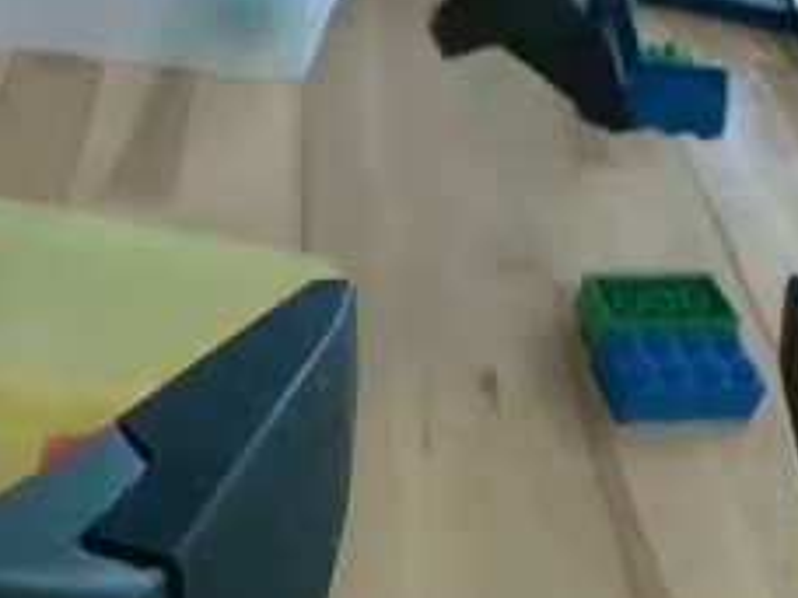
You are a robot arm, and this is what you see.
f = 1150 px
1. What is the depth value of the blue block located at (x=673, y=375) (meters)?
0.451 meters
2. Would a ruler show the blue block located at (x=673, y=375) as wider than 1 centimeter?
yes
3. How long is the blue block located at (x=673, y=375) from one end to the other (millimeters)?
67 millimeters
